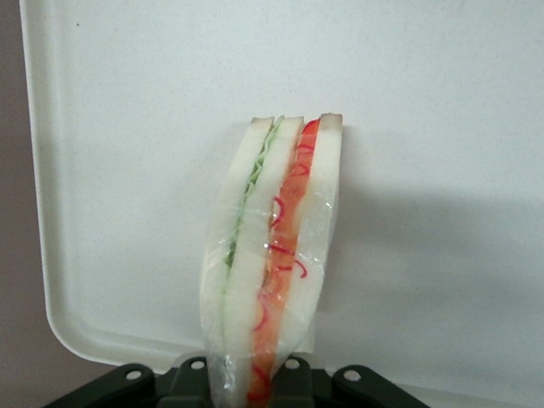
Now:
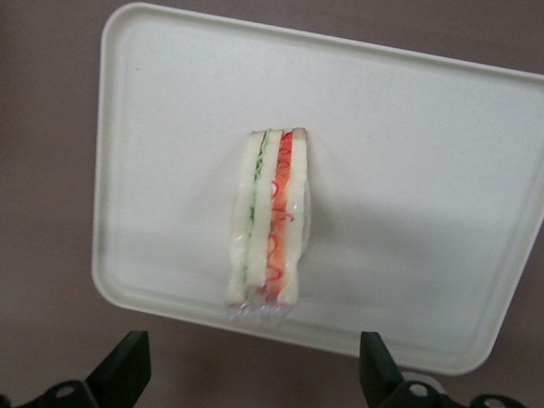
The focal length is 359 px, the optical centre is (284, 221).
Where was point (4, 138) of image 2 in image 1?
out of view
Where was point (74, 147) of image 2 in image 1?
[6, 145]
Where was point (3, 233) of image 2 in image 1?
out of view
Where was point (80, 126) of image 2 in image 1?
[11, 114]
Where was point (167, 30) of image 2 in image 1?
out of view
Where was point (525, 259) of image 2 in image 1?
out of view
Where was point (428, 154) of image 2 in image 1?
[521, 119]
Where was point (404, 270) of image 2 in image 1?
[485, 297]
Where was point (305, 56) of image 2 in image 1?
out of view
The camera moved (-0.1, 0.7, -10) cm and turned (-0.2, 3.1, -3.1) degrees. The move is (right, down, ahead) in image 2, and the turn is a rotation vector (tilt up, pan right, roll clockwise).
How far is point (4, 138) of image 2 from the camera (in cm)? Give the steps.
Same point in image 1: out of view, so can't triangulate
Estimated depth ≈ 32.7 cm
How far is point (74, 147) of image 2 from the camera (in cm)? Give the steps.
Same point in image 1: (6, 145)
Lens distortion: small
Without the rotation = (6, 145) rotated by (0.2, -3.1, 3.1) degrees = (-22, 124)
Disparity in x = -22 − 74 = -96 px
Pixels from centre = -22 − 284 = -306 px
Depth = (focal length × move right − pixels from centre × move ahead) / disparity = (359 × (-0.1) − (-306) × (-10)) / (-96) = (-35.9 − 3060) / (-96) = -3095.9 / (-96) = 32.2 cm
